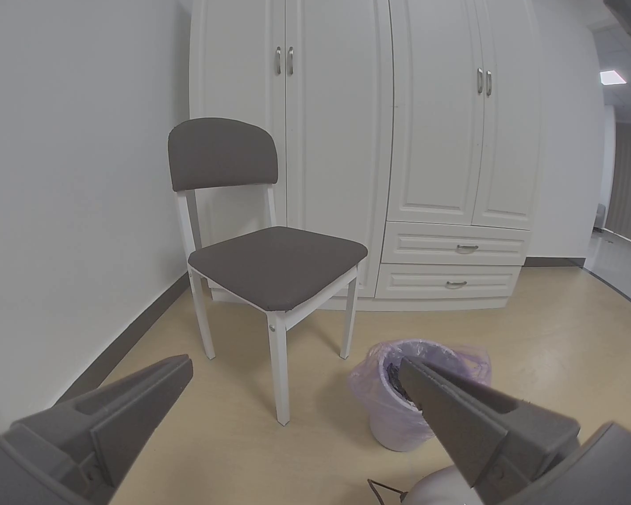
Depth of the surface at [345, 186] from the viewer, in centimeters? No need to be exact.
Close to 86 centimeters.
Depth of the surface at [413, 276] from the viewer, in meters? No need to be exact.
I'd say 1.00 meters.
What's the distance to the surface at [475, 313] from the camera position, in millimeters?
Maybe 1055 millimeters.
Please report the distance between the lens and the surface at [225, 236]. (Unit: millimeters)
About 944 millimeters.
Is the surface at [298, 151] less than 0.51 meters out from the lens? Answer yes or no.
No
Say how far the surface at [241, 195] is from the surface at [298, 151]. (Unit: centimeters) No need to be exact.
About 29 centimeters apart.
